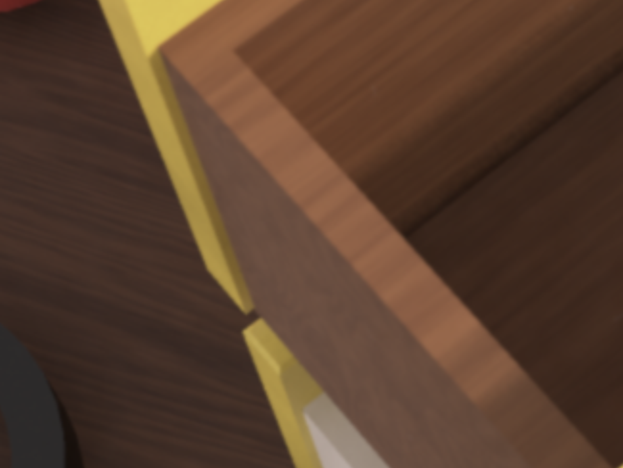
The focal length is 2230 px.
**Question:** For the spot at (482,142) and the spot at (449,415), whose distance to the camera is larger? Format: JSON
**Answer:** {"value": "spot at (482,142)"}

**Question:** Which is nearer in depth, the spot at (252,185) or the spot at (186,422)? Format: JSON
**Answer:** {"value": "spot at (252,185)"}

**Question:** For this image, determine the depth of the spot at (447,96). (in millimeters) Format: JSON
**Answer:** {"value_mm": 387}

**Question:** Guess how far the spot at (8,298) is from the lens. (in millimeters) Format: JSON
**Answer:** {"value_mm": 604}

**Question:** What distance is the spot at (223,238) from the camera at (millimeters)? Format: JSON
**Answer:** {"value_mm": 390}

